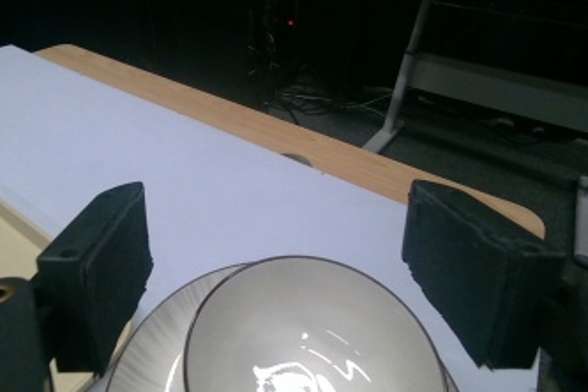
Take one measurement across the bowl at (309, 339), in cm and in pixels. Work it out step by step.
True span ≈ 10.7 cm
Edge pixels: (191, 324), (421, 324)
Apparent span = 421 - 191 = 230 px
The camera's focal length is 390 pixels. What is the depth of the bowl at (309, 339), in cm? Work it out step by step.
Distance = focal length * true span / apparent span = 390 * 10.7 / 230 = 18.1 cm
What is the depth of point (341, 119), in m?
1.749
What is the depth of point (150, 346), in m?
0.220
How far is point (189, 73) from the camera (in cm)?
166.3
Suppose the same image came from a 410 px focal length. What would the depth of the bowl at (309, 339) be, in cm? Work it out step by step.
Distance = focal length * true span / apparent span = 410 * 10.7 / 230 = 19.1 cm
